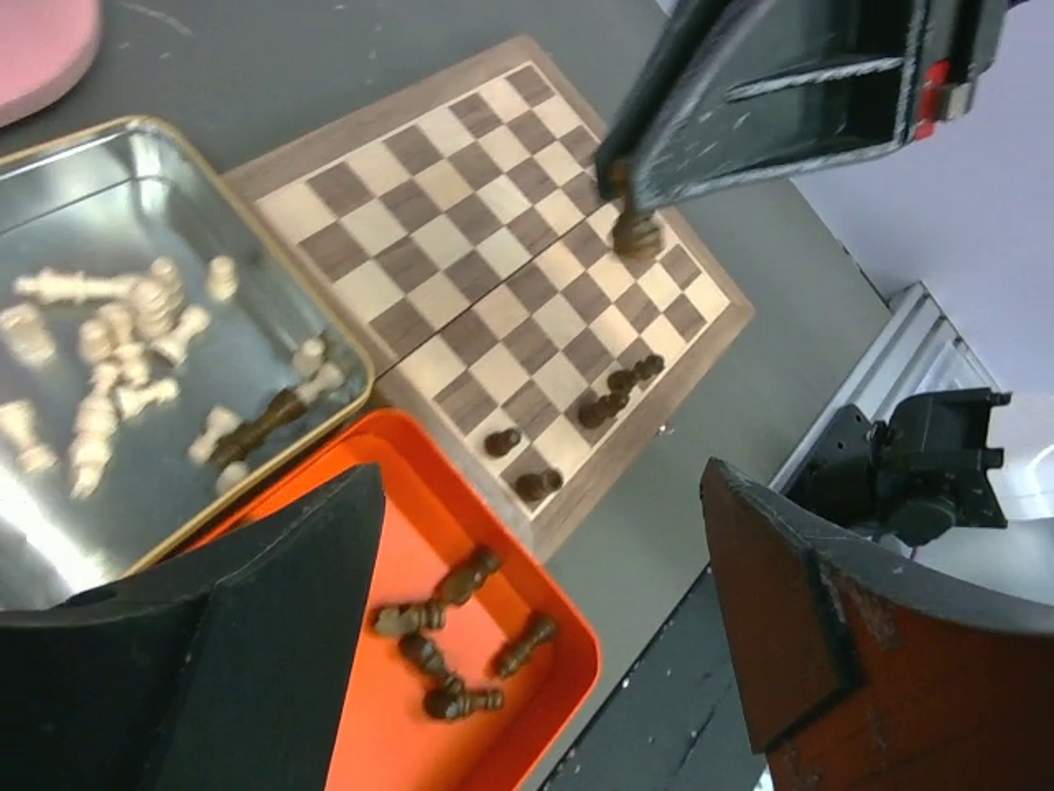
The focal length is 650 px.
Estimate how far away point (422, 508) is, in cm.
37.4
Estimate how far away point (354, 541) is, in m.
0.128
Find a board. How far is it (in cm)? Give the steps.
Position in the image: (452, 218)
Opposite edges: (365, 109), (645, 444)
Span in pixels = sqrt((645 - 365)**2 + (444 - 109)**2) = 437 px
Physical span ~ 28.4 cm
Depth = focal length * physical span / span in pixels = 650 * 28.4 / 437 = 42.2 cm
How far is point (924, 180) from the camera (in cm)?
62.1
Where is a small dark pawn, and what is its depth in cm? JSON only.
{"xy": [532, 486], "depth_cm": 37.1}
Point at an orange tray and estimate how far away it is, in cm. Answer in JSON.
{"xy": [389, 748], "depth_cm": 33.0}
